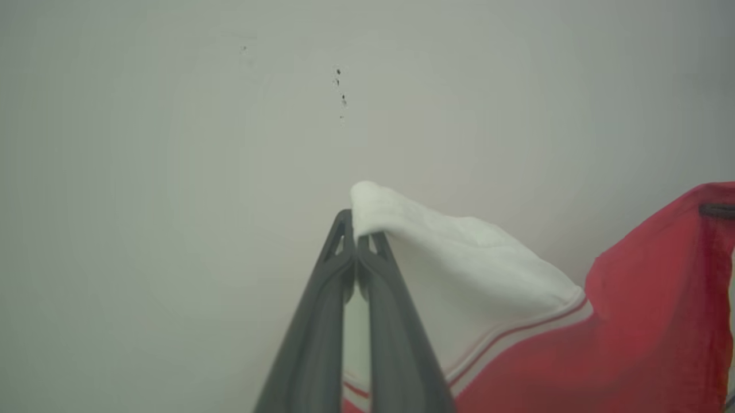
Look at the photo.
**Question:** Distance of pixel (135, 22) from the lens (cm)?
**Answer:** 29.8 cm.

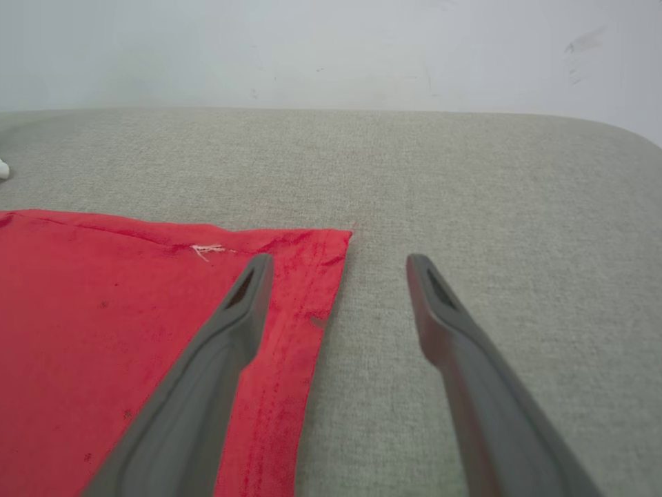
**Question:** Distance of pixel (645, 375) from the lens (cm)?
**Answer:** 14.5 cm.

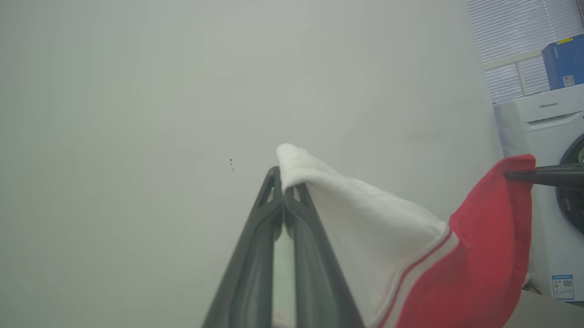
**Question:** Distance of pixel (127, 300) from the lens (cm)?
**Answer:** 48.8 cm.

